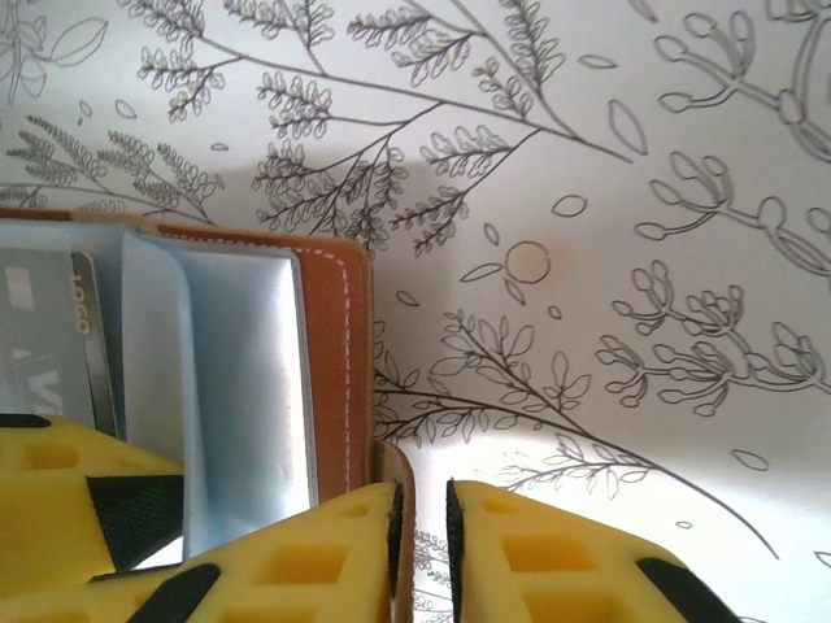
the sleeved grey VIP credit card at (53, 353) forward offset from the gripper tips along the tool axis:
5.0 centimetres
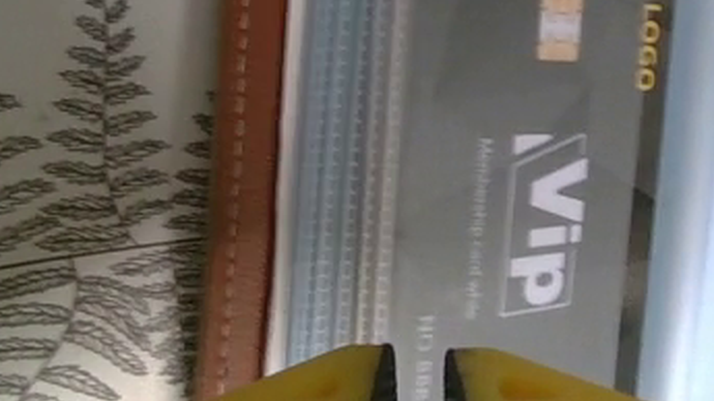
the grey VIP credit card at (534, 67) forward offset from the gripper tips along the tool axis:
4.9 centimetres
